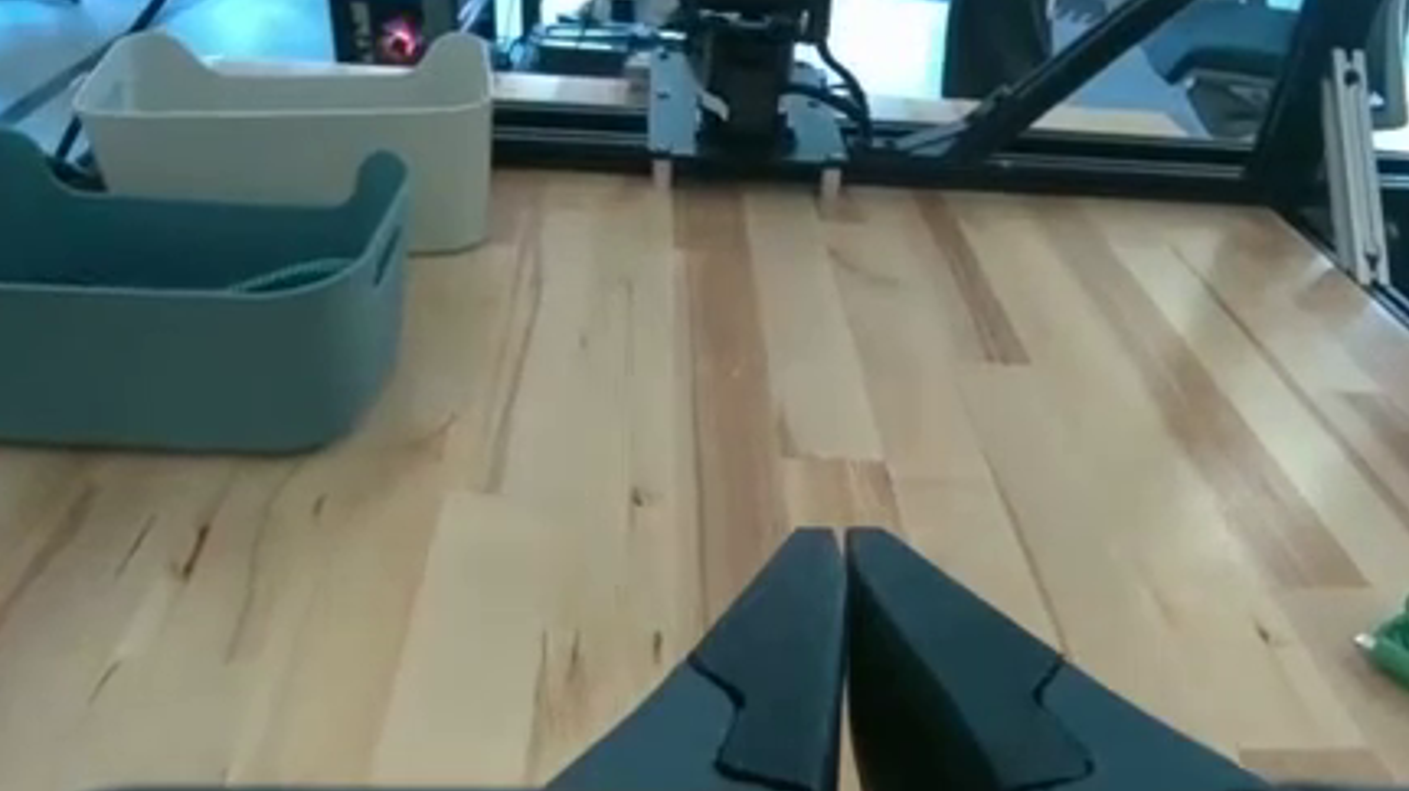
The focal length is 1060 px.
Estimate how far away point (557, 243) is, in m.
0.598
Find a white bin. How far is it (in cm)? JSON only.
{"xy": [230, 132], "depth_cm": 48.9}
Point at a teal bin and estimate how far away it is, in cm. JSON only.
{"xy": [70, 318], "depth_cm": 36.4}
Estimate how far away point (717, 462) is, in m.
0.441
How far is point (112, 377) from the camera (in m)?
0.383
